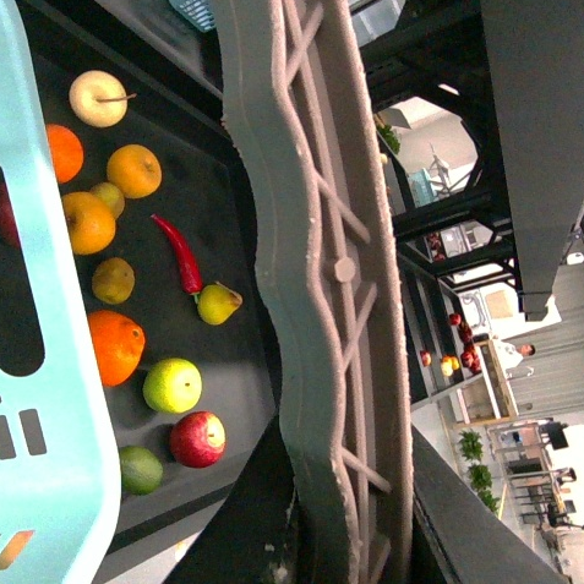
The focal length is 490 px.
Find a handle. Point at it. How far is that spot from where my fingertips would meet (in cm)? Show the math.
Where the fingertips would meet: pixel (329, 397), depth ≈ 10.2 cm
Handle: pixel (323, 301), depth ≈ 6.6 cm
Ahead = object depth − fingertip depth = 6.6 − 10.2 = -3.6 cm
Right of the fingertips ≈ -0.4 cm
Down from the fingertips ≈ -2.0 cm
Total distance = √(ahead² + right² + down²) = √((-3.6)² + (-0.4)² + (-2.0)²) = 4.1 cm
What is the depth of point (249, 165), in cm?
7.2
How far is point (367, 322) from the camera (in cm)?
7.2
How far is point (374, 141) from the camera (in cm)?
7.1
